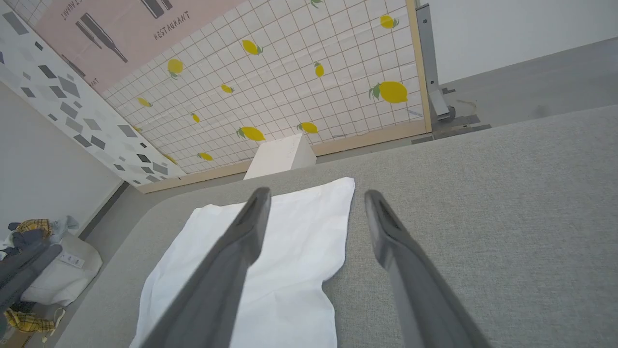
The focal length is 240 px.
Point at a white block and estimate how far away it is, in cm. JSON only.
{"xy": [286, 153], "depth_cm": 93.0}
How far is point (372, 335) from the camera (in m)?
0.213
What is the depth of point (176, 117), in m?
1.063
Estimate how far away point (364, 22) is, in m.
0.664
